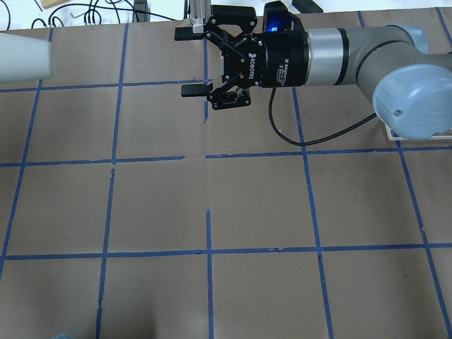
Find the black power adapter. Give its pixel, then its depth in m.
(305, 4), 1.156 m
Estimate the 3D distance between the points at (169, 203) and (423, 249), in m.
0.581
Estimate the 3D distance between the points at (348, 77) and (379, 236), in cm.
47.5
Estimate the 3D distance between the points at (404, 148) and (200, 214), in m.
0.537
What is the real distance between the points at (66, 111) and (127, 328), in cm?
59.0
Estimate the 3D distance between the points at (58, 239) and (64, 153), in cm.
22.8
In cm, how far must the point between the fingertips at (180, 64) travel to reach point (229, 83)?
7.5
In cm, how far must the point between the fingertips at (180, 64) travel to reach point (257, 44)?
11.1
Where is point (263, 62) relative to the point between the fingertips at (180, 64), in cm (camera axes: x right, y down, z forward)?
11.1, 0.8, -4.1
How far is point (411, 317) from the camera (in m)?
0.713
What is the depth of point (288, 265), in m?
0.766
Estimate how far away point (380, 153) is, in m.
0.864
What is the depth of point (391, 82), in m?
0.365
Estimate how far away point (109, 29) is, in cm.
108.8
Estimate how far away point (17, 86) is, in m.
1.013
